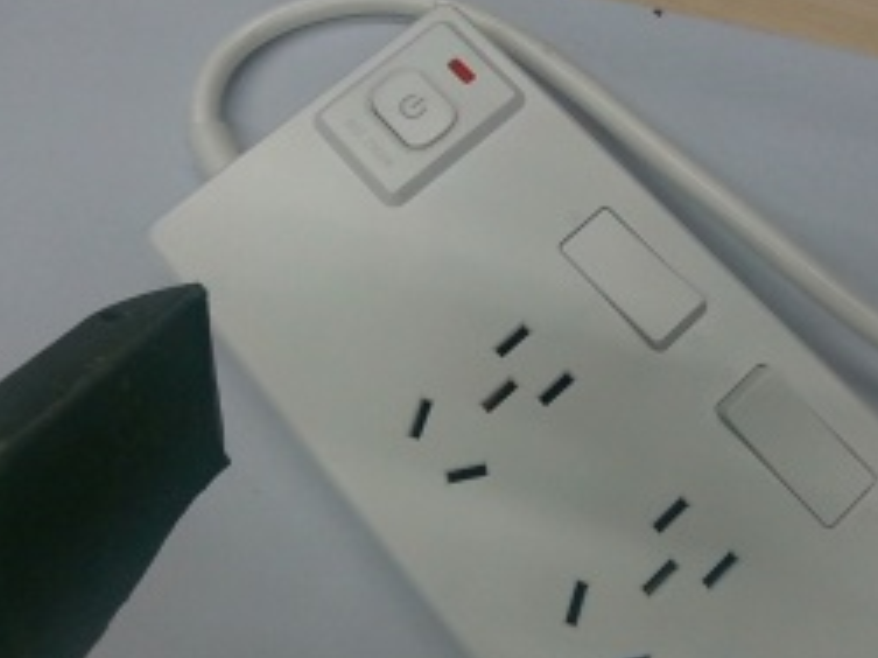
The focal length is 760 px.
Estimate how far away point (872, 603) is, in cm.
13.4
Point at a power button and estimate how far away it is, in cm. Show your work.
Pixel: (414, 110)
Edge pixels: (391, 129), (431, 89)
Span in the image = sqrt((431 - 391)^2 + (129 - 89)^2) = 57 px
Physical span ≈ 1.2 cm
Depth = focal length * physical span / span in the image = 760 * 1.2 / 57 = 16.0 cm
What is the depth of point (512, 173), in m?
0.160
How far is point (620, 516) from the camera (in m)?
0.140
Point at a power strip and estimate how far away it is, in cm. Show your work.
Pixel: (655, 516)
Edge pixels: (462, 639), (774, 322)
Span in the image = sqrt((774 - 462)^2 + (639 - 322)^2) = 445 px
Physical span ≈ 8.3 cm
Depth = focal length * physical span / span in the image = 760 * 8.3 / 445 = 14.2 cm
